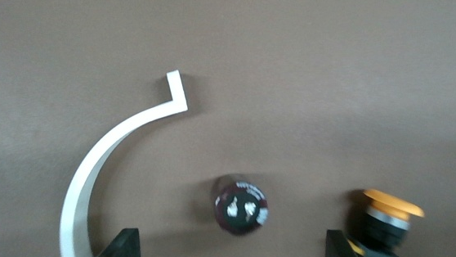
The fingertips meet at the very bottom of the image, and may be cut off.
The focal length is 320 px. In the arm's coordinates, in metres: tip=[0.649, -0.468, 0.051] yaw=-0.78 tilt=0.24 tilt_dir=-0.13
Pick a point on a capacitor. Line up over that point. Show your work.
Capacitor: pixel (239, 206)
Going straight down, the gripper lands at: (222, 223)
Error right in the picture ~ 0.004 m
Error up in the picture ~ 0.020 m
Picture right, in the arm's axes = (cos(yaw), sin(yaw)) = (cos(-0.78), sin(-0.78)) = (0.711, -0.703)
Picture up, in the arm's axes = (-sin(yaw), cos(yaw)) = (0.703, 0.711)
Move = error right * picture right + error up * picture up = 0.004 * (0.711, -0.703) + 0.020 * (0.703, 0.711) = (0.017, 0.011) m
Goal = tip + move = (0.649, -0.468) + (0.017, 0.011) = (0.666, -0.457) m
Distance to move = sqrt(0.017**2 + 0.011**2) = 0.02025 m
Lined up already (within 0.02 m)? 0.02025 >= 0.02, so no
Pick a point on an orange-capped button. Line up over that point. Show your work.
Orange-capped button: pixel (386, 223)
Going straight down, the gripper lands at: (222, 223)
Error right in the picture ~ 0.110 m
Error up in the picture ~ -0.003 m
Picture right, in the arm's axes = (cos(yaw), sin(yaw)) = (cos(-0.78), sin(-0.78)) = (0.711, -0.703)
Picture up, in the arm's axes = (-sin(yaw), cos(yaw)) = (0.703, 0.711)
Move = error right * picture right + error up * picture up = 0.110 * (0.711, -0.703) + (-0.003) * (0.703, 0.711) = (0.076, -0.079) m
Goal = tip + move = (0.649, -0.468) + (0.076, -0.079) = (0.725, -0.547) m
Distance to move = sqrt(0.076**2 + (-0.079)**2) = 0.110 m
Lined up already (within 0.02 m)? 0.110 >= 0.02, so no
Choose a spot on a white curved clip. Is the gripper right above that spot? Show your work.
White curved clip: pixel (96, 165)
Going straight down, the gripper lands at: (222, 223)
Error right in the picture ~ -0.075 m
Error up in the picture ~ 0.042 m
Picture right, in the arm's axes = (cos(yaw), sin(yaw)) = (cos(-0.78), sin(-0.78)) = (0.711, -0.703)
Picture up, in the arm's axes = (-sin(yaw), cos(yaw)) = (0.703, 0.711)
Move = error right * picture right + error up * picture up = -0.075 * (0.711, -0.703) + 0.042 * (0.703, 0.711) = (-0.024, 0.083) m
Goal = tip + move = (0.649, -0.468) + (-0.024, 0.083) = (0.625, -0.385) m
Distance to move = sqrt((-0.024)**2 + 0.083**2) = 0.086 m
Lined up (within 0.02 m)? 0.086 >= 0.02, so no
